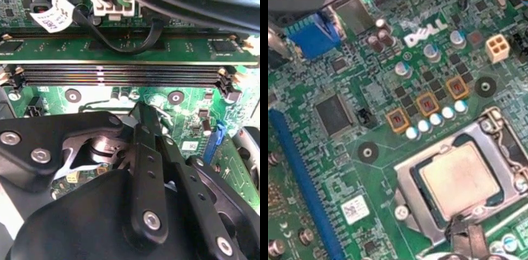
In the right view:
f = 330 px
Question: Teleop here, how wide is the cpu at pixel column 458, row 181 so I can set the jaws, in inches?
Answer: I'd put it at 1.3in.

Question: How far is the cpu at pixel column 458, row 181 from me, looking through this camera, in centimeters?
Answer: Estimated at 17.1cm.

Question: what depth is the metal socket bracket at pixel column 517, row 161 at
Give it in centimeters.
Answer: I'd estimate 17.5cm.

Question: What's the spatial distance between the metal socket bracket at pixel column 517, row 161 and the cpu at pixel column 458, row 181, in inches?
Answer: Best guess: 1.3in.

